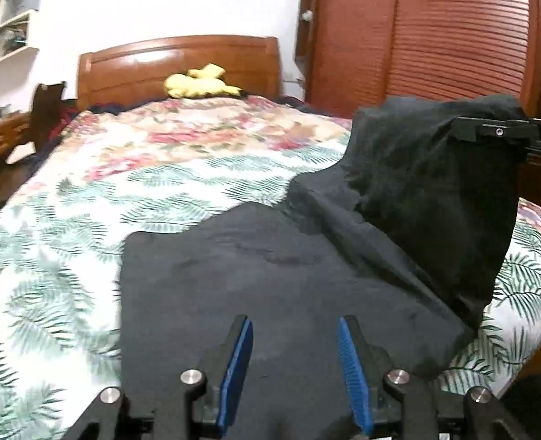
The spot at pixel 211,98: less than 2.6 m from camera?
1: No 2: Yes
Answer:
2
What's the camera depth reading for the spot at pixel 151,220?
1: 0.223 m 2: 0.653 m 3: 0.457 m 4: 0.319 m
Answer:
3
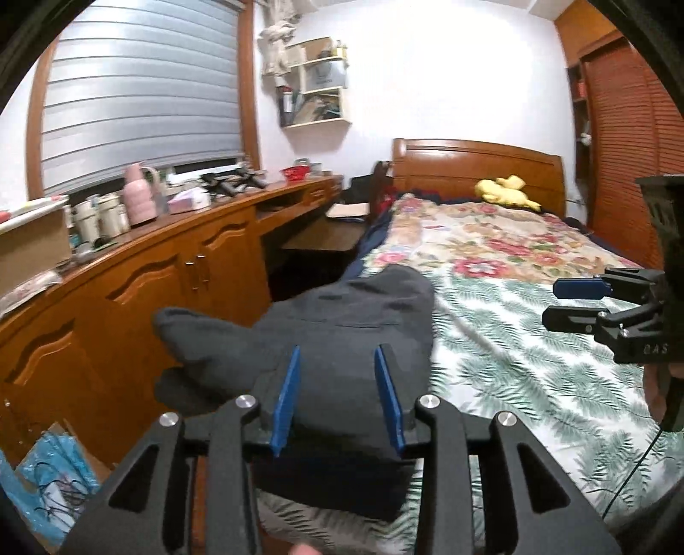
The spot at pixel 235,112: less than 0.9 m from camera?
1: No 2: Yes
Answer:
1
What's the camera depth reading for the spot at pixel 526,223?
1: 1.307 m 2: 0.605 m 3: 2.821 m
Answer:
1
